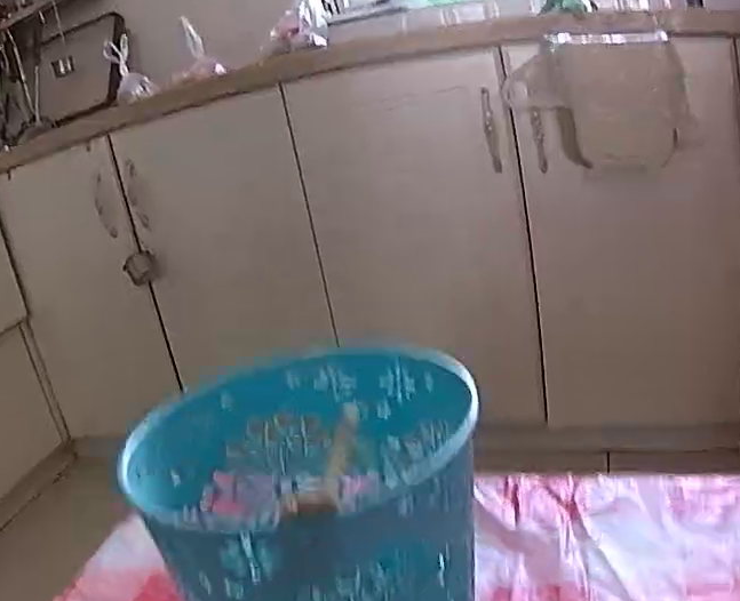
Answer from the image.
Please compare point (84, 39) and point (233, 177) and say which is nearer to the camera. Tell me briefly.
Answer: Pretty sure it's point (233, 177).
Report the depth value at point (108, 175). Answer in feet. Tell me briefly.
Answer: Maybe 4.3 feet.
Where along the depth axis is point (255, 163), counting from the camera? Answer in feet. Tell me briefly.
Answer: Approximately 4.0 feet.
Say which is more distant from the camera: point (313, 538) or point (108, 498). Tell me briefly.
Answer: Looks like point (108, 498).
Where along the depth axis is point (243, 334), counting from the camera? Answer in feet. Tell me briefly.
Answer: The camera is 4.4 feet from point (243, 334).
